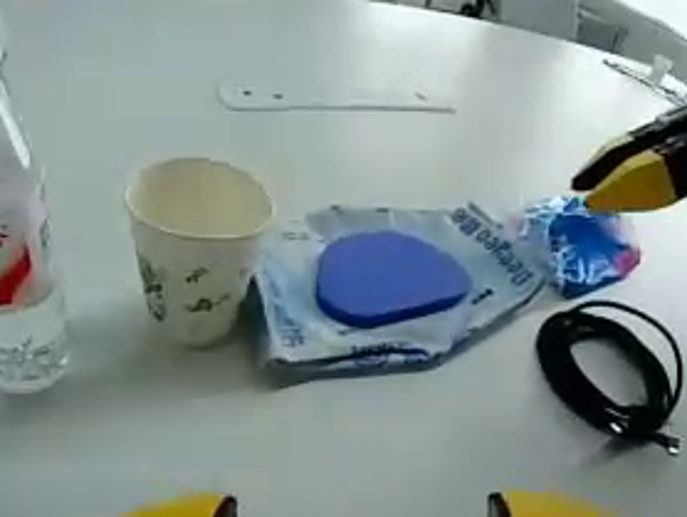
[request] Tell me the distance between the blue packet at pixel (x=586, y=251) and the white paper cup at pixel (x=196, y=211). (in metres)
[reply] 0.33 m
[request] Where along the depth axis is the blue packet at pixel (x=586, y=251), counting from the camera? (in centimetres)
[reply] 43 cm
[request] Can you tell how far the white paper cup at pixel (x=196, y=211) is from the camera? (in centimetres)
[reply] 26 cm
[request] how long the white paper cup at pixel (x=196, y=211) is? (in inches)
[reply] 4 in
